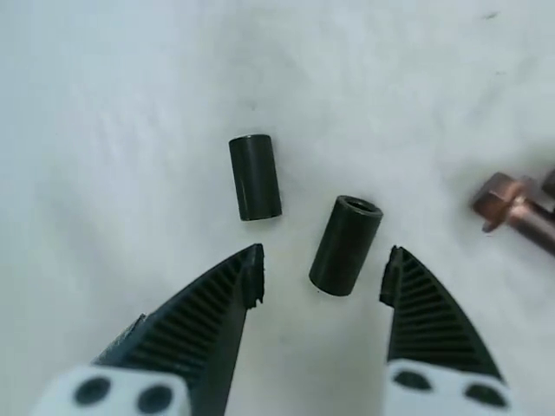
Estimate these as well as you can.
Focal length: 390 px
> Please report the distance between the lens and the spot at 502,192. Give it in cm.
13 centimeters from the camera.
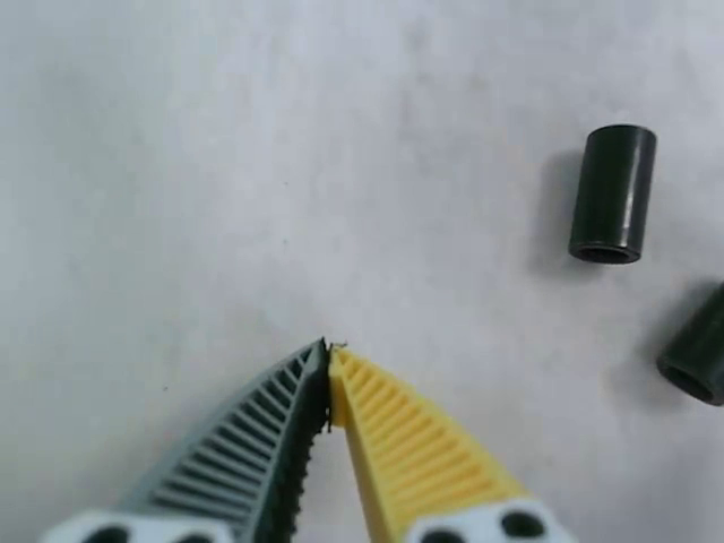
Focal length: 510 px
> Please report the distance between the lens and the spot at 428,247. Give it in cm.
15 centimeters from the camera.
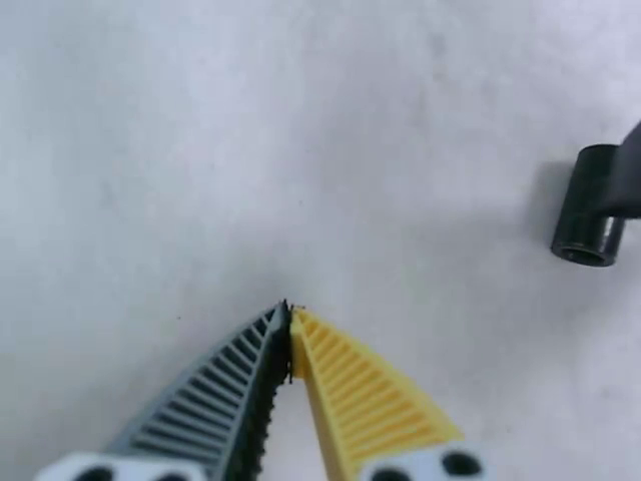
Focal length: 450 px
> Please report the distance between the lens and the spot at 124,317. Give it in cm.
15 centimeters from the camera.
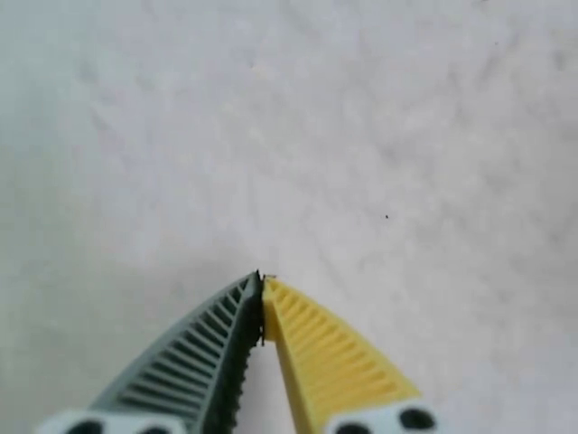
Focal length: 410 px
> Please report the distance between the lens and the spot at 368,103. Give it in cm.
16 centimeters from the camera.
